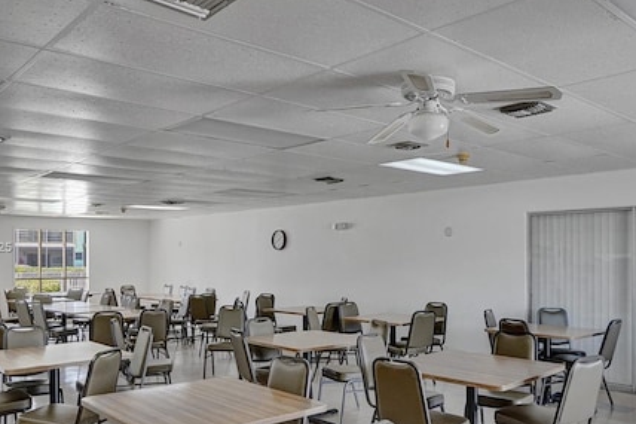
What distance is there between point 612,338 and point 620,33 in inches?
155

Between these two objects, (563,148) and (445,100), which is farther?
(563,148)

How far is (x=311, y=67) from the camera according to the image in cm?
323

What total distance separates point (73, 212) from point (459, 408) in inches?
392

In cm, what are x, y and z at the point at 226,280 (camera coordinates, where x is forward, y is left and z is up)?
(1289, 213, -159)

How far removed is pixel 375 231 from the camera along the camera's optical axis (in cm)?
966

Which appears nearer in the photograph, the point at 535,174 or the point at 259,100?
the point at 259,100

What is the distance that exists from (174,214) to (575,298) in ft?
31.4

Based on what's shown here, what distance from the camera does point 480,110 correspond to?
4.14m

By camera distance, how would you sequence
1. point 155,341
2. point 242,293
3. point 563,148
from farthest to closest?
point 242,293, point 155,341, point 563,148

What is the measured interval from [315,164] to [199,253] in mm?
8089

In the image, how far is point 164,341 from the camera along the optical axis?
6.85 m

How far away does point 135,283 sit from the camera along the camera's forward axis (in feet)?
50.6

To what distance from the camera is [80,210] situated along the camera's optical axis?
12114 mm

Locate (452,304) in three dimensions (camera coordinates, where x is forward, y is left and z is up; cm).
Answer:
(837, -200, -138)

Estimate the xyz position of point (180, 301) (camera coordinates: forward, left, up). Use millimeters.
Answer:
(10761, 2684, -1742)

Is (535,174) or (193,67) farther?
(535,174)

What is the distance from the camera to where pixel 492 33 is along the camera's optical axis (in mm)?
2799

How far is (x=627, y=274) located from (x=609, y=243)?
16.6 inches

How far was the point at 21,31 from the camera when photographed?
2.68 metres

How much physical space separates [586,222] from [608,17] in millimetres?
5116

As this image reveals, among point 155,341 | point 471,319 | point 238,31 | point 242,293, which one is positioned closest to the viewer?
point 238,31

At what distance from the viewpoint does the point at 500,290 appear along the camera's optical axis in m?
7.84
